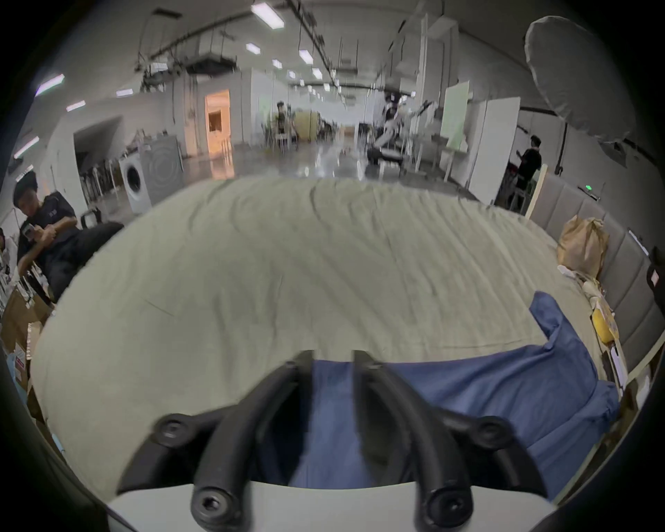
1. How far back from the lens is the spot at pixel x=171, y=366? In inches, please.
Maybe 7in.
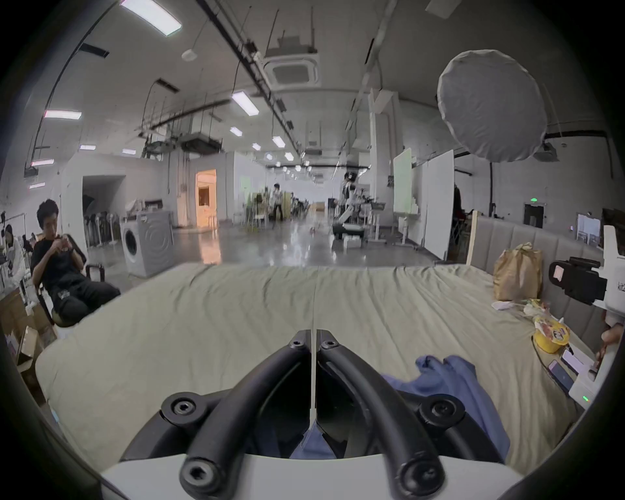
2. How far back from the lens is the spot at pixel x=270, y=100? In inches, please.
Maybe 146in.
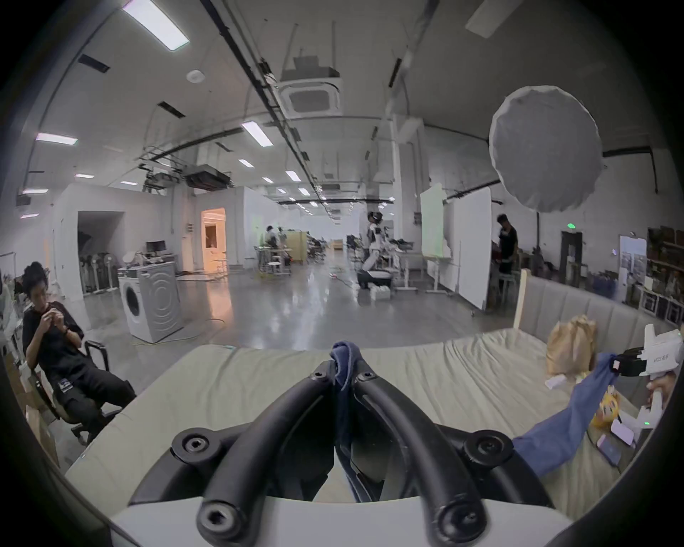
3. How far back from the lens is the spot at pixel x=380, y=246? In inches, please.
Maybe 156in.
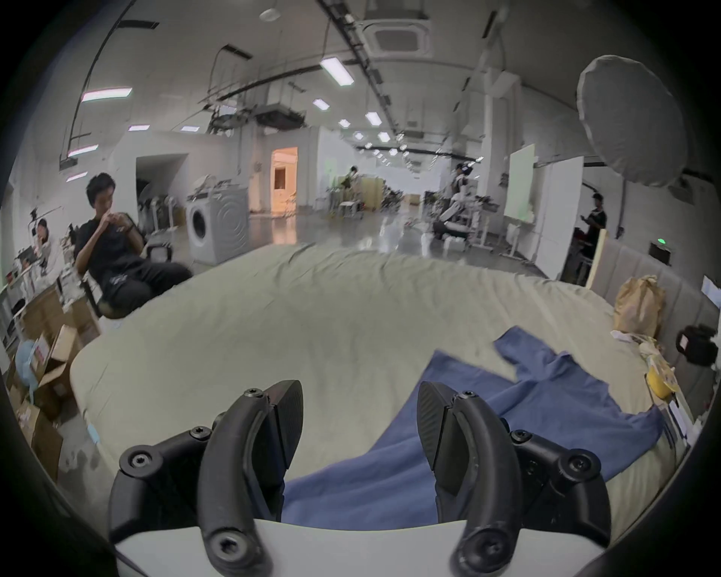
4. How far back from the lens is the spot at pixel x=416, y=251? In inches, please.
Maybe 124in.
